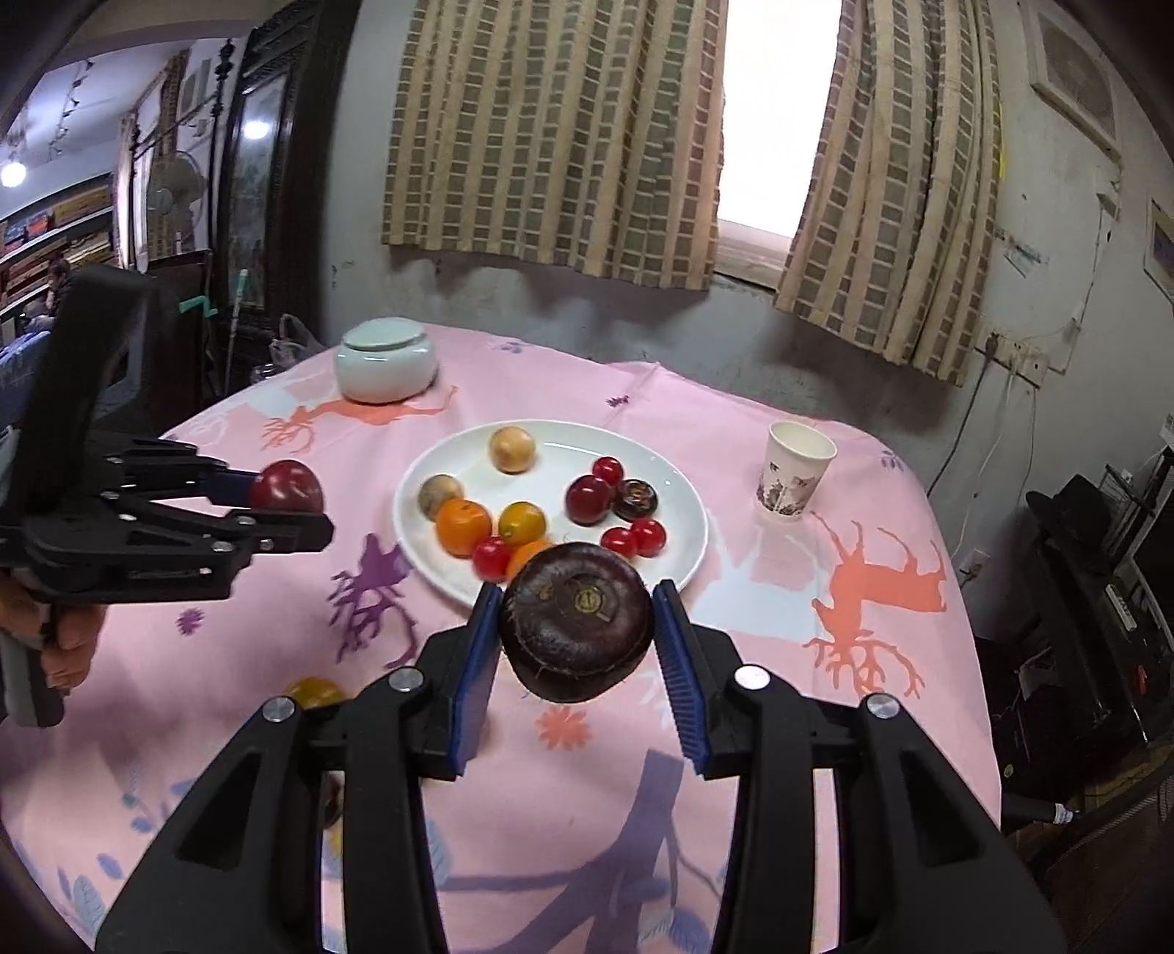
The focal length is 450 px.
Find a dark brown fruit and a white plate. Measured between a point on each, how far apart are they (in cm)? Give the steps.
Dark brown fruit: at (577, 614), depth ≈ 10.6 cm
White plate: at (569, 448), depth ≈ 45.6 cm
Difference in the image plane ≈ 6.5 cm
Depth difference = 45.6 − 10.6 = 35.0 cm
Straight-line distance = √(difference in the image plane² + depth difference²) = √(6.5² + 35.0²) = 35.6 cm
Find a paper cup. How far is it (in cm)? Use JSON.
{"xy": [800, 455], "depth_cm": 37.0}
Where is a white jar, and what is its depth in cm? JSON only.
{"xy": [385, 362], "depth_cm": 49.3}
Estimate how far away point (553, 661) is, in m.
0.099
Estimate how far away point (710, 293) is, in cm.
95.6
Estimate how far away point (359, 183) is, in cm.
109.3
